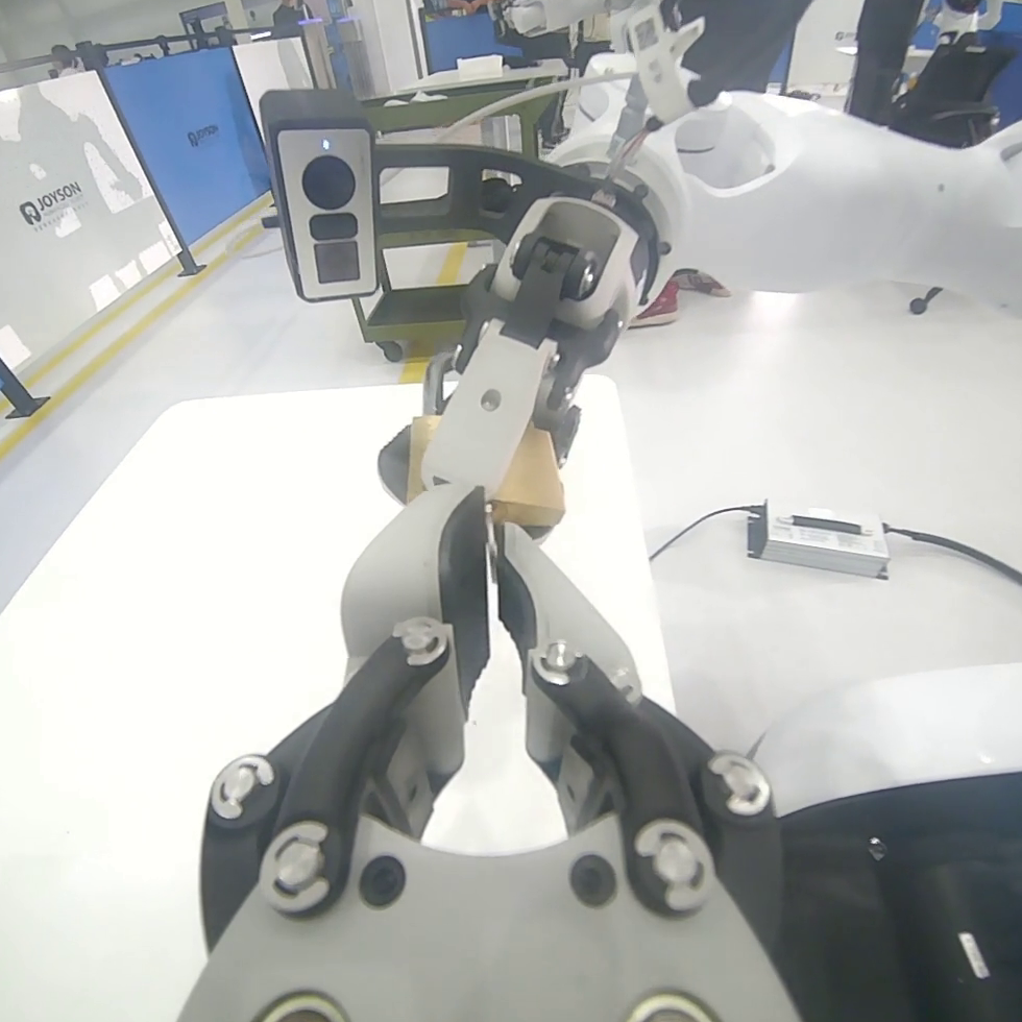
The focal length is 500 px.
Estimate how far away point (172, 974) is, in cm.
25.0
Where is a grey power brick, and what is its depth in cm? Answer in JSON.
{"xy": [818, 540], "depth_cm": 106.3}
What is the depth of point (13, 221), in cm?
186.8
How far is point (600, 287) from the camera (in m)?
0.154
